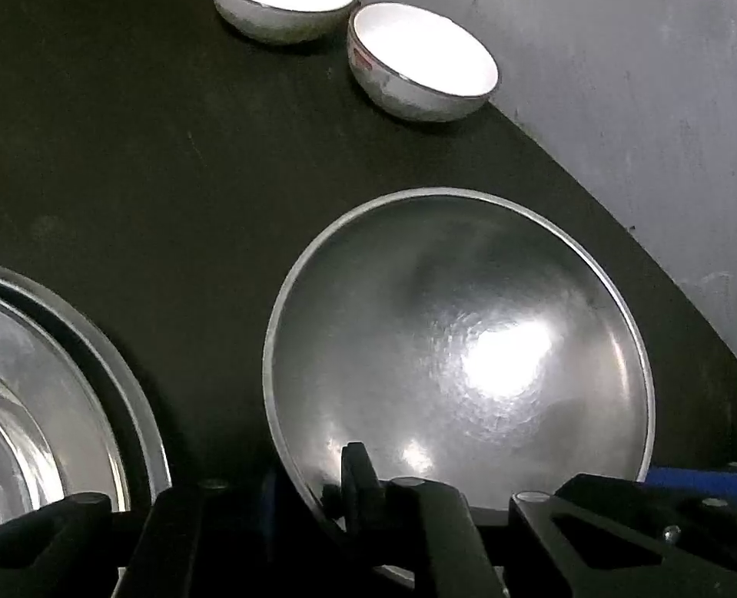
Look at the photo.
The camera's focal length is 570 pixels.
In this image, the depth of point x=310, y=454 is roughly 15.2 centimetres.
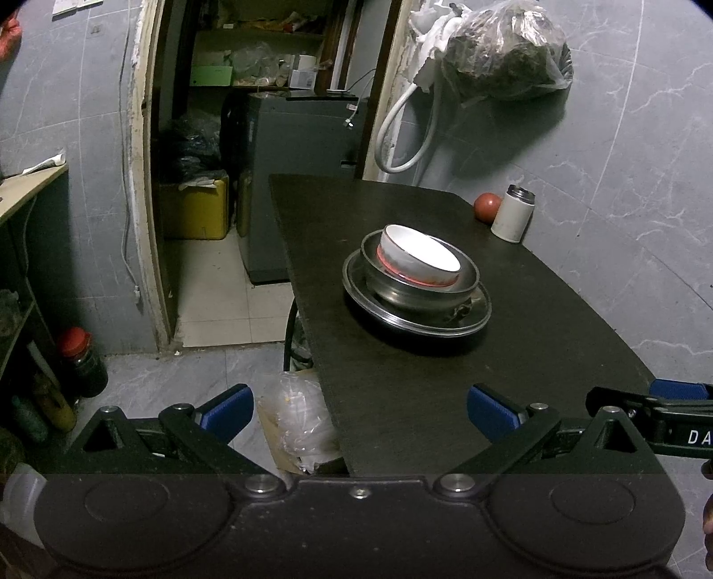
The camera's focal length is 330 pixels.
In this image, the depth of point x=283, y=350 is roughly 128.8 centimetres.
